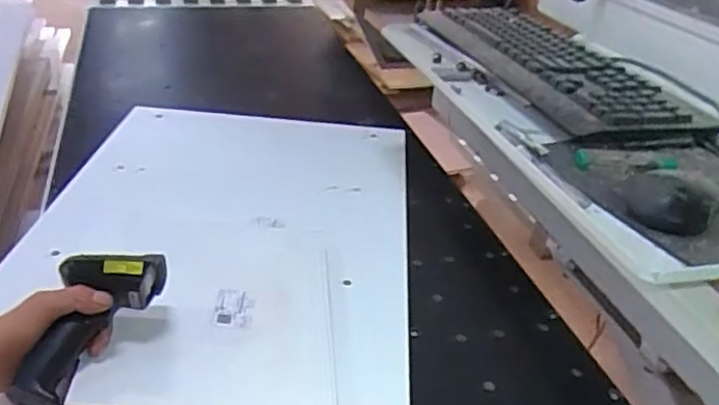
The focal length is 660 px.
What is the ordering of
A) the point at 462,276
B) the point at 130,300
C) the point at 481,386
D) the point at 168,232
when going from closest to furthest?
1. the point at 130,300
2. the point at 481,386
3. the point at 462,276
4. the point at 168,232

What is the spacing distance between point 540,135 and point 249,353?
1.177ft

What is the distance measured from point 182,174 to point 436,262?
1.341ft

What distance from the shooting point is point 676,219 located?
515 millimetres

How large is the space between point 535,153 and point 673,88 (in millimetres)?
215

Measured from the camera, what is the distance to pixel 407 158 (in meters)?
1.074

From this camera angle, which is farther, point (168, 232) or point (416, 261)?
point (168, 232)

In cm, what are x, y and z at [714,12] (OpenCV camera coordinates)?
(37.0, -19.8, 71.9)

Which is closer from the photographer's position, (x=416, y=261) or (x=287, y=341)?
(x=287, y=341)

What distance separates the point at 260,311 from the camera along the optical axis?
72.9cm

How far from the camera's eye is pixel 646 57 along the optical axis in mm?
796

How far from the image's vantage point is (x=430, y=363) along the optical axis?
0.703 metres

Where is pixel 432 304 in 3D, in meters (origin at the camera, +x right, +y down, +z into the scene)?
(0.085, 0.121, 0.787)

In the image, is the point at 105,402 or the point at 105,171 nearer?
the point at 105,402

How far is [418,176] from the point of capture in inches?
41.06

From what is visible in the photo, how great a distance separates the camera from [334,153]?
3.834 feet

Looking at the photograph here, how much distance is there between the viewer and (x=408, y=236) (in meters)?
0.918

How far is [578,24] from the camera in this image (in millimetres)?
892

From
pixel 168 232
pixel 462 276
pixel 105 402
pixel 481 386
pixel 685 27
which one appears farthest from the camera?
pixel 168 232

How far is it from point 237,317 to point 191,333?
0.049m

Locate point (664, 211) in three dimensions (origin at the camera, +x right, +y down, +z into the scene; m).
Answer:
(0.234, 0.007, 0.523)

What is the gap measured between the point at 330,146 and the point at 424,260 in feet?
1.255

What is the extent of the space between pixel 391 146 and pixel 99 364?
0.647 meters
